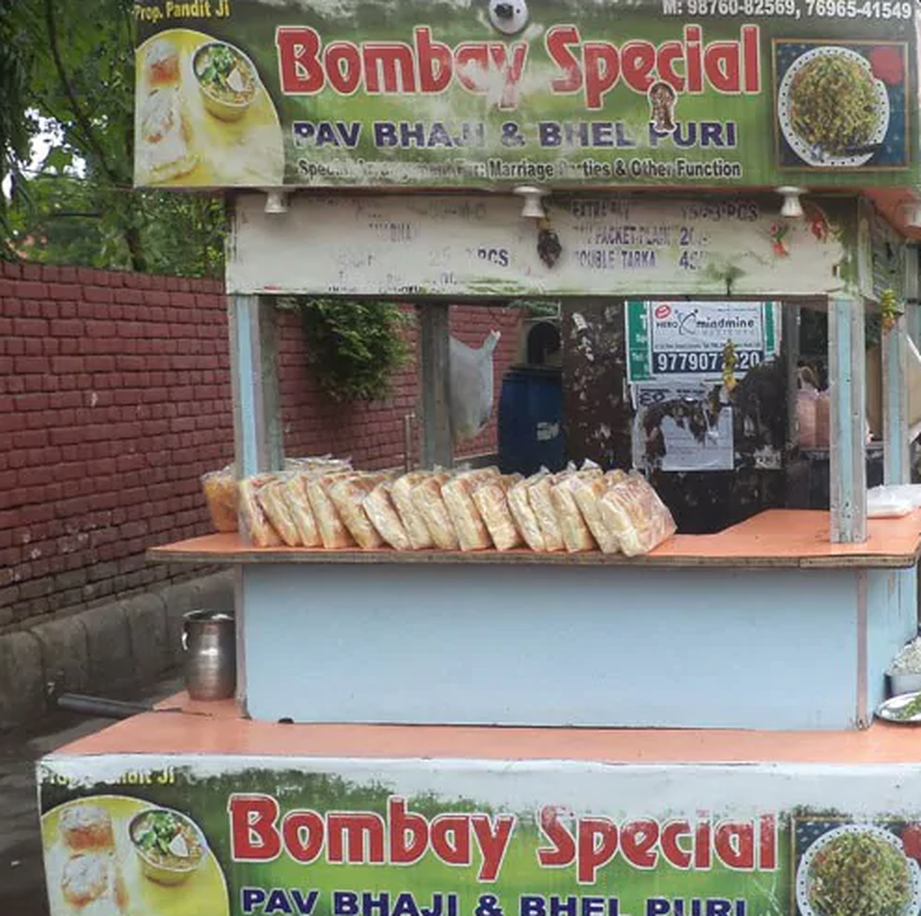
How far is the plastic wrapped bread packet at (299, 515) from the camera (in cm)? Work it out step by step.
Edge pixels: (292, 473), (308, 547)
Actual span ≈ 23.5 cm
Span in the image = sqrt((308 - 292)^2 + (547 - 473)^2) = 76 px
Focal length ≈ 1330 px
Depth = focal length * actual span / span in the image = 1330 * 23.5 / 76 = 411.2 cm
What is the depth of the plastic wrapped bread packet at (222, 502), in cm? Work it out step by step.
Edge pixels: (217, 470), (229, 533)
Actual span ≈ 21.5 cm
Span in the image = sqrt((229 - 217)^2 + (533 - 470)^2) = 64 px
Depth = focal length * actual span / span in the image = 1330 * 21.5 / 64 = 446.8 cm
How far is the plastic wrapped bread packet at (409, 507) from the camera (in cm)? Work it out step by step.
Edge pixels: (407, 472), (413, 549)
Actual span ≈ 23.3 cm
Span in the image = sqrt((413 - 407)^2 + (549 - 472)^2) = 77 px
Depth = focal length * actual span / span in the image = 1330 * 23.3 / 77 = 402.5 cm
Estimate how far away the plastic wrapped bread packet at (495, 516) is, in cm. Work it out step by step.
Edge pixels: (497, 473), (506, 552)
Actual span ≈ 23.8 cm
Span in the image = sqrt((506 - 497)^2 + (552 - 473)^2) = 80 px
Depth = focal length * actual span / span in the image = 1330 * 23.8 / 80 = 395.7 cm
